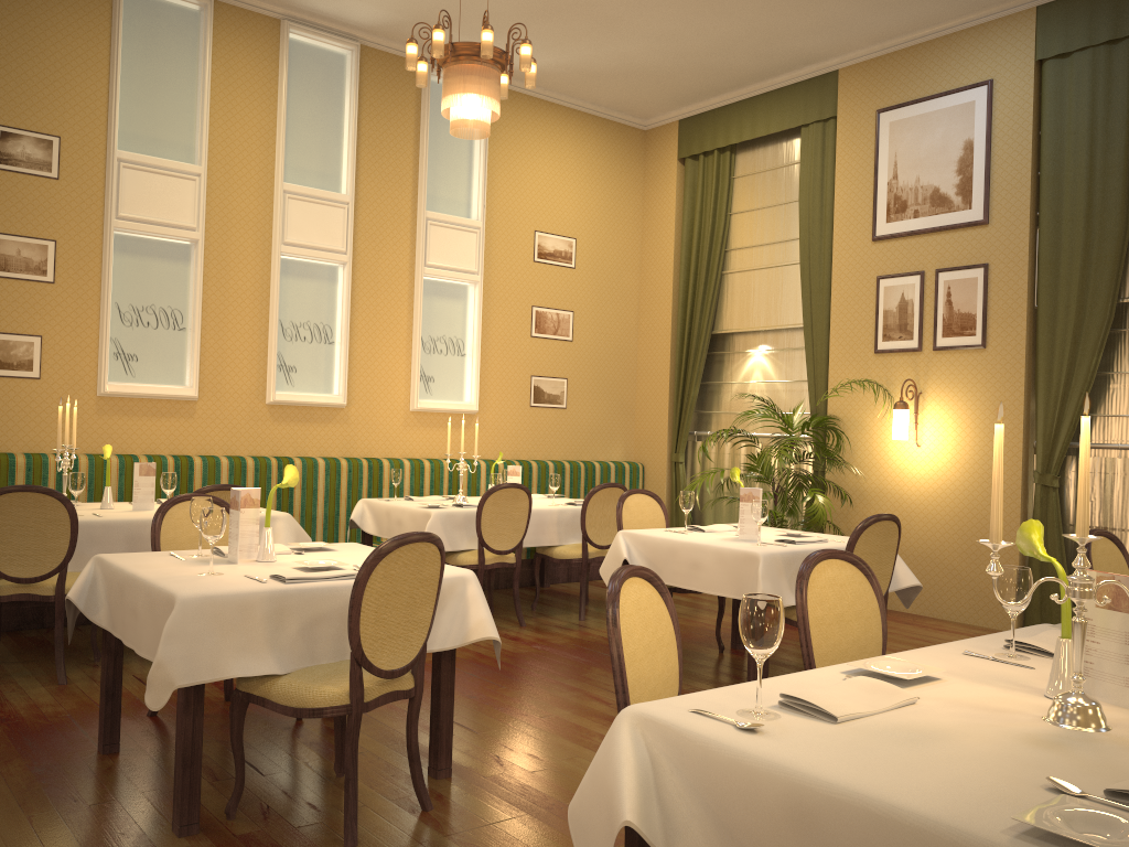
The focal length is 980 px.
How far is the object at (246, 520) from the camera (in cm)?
371.7
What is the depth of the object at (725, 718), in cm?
183.2
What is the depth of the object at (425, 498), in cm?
718.3
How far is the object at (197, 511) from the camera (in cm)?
381.2
